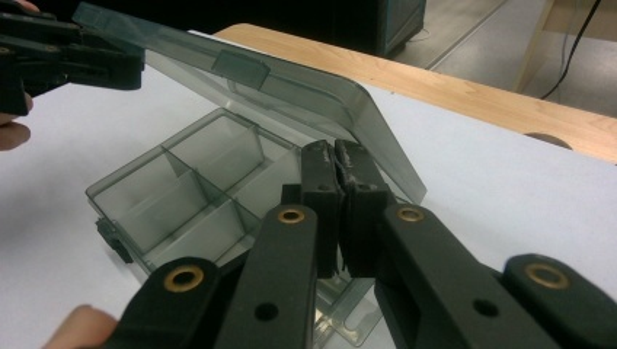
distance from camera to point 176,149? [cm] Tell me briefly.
The range from the camera to point 176,149 is 26.8 cm.
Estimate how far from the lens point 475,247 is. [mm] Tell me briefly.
The estimated depth of point 475,247 from the camera is 214 mm.
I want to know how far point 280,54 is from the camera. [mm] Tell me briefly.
Seen from the camera, point 280,54 lies at a depth of 499 mm.
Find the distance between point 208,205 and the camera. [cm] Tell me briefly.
Measured from the camera, point 208,205 is 25.9 cm away.
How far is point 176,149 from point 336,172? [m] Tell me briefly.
Straight-line distance, point 176,149 to point 336,172: 0.209 m.
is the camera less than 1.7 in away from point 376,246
Nope
